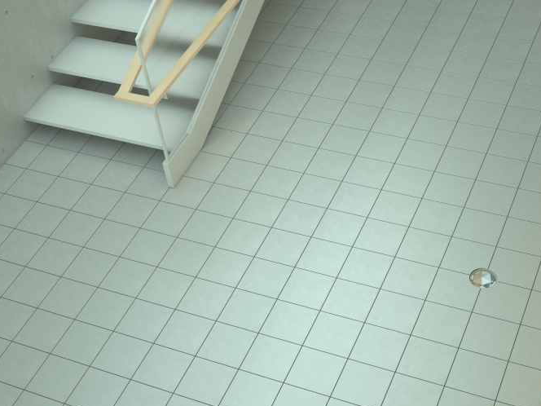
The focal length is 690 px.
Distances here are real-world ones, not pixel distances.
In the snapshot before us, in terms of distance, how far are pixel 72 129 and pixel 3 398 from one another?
2630 millimetres

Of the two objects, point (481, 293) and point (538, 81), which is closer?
point (481, 293)

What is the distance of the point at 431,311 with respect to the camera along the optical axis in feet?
15.4

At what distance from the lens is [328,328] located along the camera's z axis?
15.3ft

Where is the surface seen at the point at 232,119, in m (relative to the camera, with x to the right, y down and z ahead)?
(-0.32, -0.67, 6.52)

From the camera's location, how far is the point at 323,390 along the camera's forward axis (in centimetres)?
428

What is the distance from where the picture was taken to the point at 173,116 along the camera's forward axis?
5793mm

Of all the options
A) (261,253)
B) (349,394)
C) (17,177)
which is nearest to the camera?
(349,394)

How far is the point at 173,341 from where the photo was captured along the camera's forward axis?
4708 millimetres

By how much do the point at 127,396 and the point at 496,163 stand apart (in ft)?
11.1

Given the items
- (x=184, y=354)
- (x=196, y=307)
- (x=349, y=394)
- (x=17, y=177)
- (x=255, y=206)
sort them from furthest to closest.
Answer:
1. (x=17, y=177)
2. (x=255, y=206)
3. (x=196, y=307)
4. (x=184, y=354)
5. (x=349, y=394)

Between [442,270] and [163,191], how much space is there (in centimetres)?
232

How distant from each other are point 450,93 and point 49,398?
4.21 metres

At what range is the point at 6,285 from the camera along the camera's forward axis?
17.2 ft

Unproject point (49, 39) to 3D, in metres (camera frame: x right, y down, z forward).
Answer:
(-1.89, -1.31, 6.76)

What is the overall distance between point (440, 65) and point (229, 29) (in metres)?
1.88

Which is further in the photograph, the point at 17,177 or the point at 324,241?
the point at 17,177

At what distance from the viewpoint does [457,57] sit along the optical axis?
271 inches

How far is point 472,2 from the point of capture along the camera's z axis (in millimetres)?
7538

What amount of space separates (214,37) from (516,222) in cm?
278

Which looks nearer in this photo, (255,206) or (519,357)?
(519,357)

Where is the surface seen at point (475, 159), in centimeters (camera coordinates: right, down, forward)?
(161, -32, 584)

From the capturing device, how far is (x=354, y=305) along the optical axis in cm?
481
